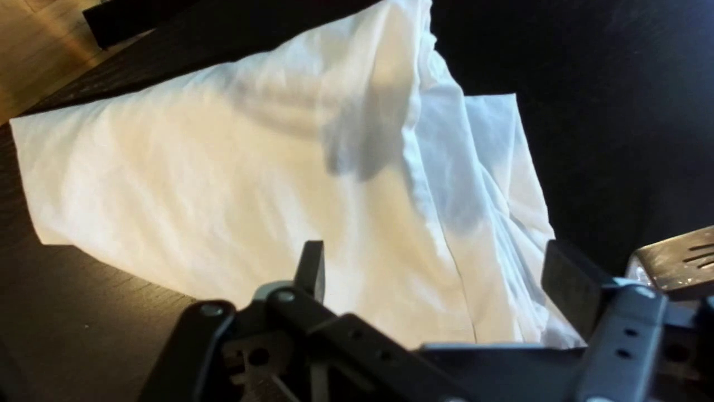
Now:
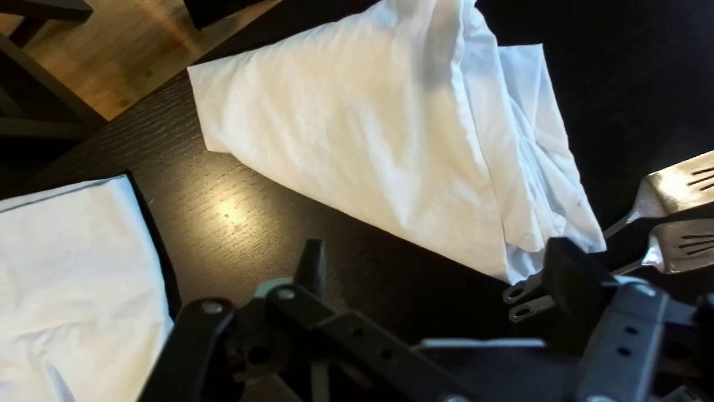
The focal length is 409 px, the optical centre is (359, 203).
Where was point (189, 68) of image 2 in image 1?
[14, 121]
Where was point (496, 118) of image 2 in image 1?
[461, 195]
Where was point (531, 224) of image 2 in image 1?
[512, 332]
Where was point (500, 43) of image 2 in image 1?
[465, 94]
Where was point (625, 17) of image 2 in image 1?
[615, 66]
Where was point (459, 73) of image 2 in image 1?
[414, 141]
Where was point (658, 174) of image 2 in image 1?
[651, 250]
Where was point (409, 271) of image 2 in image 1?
hidden
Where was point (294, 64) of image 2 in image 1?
[170, 123]
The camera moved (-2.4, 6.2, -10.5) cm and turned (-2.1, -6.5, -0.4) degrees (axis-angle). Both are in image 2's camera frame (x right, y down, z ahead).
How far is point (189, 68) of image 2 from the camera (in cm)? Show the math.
In image 1: (14, 121)
Lens distortion: small
Corrected for the turn = (14, 121) rotated by (2.1, 6.5, 0.4) degrees = (85, 111)
Parallax in x = 85 - 189 = -104 px
Pixels from centre = 85 - 359 = -274 px
Depth = (focal length * move right - pixels from centre * move ahead) / parallax = (409 * (-2.4) - (-274) * (-10.5)) / (-104) = (-981.6 - 2877) / (-104) = -3858.6 / (-104) = 37.1 cm
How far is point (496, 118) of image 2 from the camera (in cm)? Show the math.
In image 1: (461, 195)
Lens distortion: small
Corrected for the turn = (461, 195) rotated by (2.1, 6.5, 0.4) degrees = (512, 180)
Parallax in y = 180 - 118 = 62 px
Pixels from centre = 180 - 203 = -23 px
Depth = (focal length * move down - pixels from centre * move ahead) / parallax = (409 * 6.2 - (-23) * (-10.5)) / 62 = (2535.8 - 241.5) / 62 = 2294.3 / 62 = 37.0 cm
